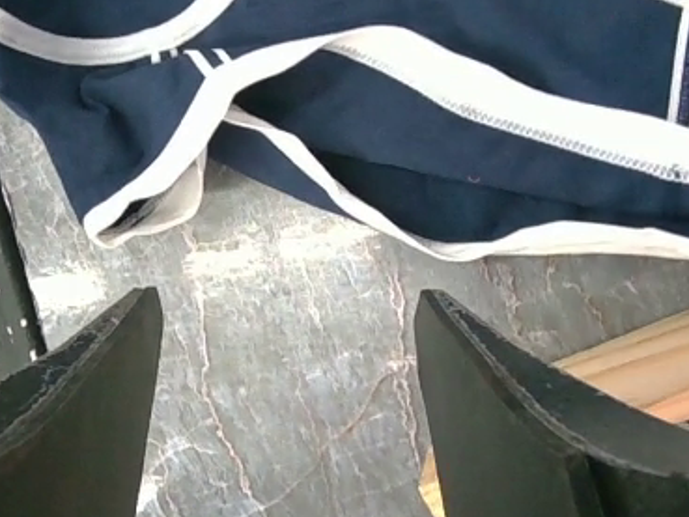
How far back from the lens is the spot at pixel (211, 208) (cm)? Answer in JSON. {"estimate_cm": 24.6}
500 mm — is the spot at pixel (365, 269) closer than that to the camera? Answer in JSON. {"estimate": true}
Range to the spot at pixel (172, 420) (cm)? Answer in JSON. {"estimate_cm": 27.2}
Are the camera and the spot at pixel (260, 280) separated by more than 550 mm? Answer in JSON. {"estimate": false}
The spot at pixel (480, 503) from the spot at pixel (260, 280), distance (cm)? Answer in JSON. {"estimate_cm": 15.3}
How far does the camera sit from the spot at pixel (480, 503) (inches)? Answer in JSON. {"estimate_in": 4.1}
